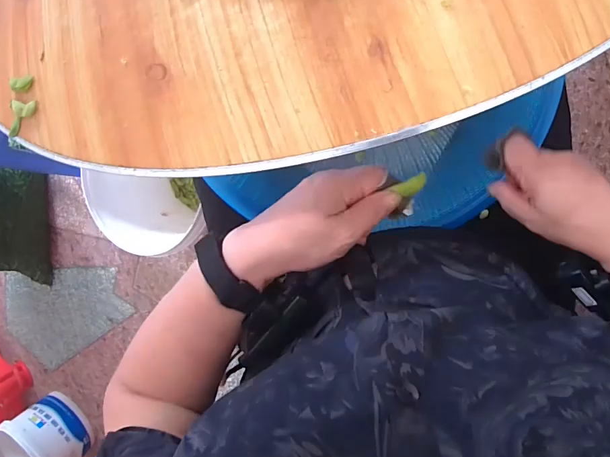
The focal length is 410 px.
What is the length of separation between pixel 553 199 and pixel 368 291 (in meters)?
0.158

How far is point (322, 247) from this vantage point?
0.291 m

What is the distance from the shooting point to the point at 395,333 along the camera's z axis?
21.9 centimetres

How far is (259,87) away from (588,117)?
96.7 cm

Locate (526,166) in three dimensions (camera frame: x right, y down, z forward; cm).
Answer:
(16.8, -4.6, 28.1)

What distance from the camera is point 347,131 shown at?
25.8 centimetres

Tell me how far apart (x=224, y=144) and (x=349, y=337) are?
14.8cm

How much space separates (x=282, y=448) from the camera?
192 mm

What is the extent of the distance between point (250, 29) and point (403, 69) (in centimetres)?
10.9

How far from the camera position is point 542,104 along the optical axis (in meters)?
0.366

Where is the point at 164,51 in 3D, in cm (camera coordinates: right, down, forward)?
(-11.1, -12.0, 27.3)

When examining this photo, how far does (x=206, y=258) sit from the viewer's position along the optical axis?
0.997 ft

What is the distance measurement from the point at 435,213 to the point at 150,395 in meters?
0.348

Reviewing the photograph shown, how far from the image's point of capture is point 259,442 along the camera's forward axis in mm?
199

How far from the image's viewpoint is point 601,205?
24.9 centimetres

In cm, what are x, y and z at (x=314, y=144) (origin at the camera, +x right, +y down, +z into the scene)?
(0.5, -5.4, 26.4)

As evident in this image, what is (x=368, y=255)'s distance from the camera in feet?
1.114
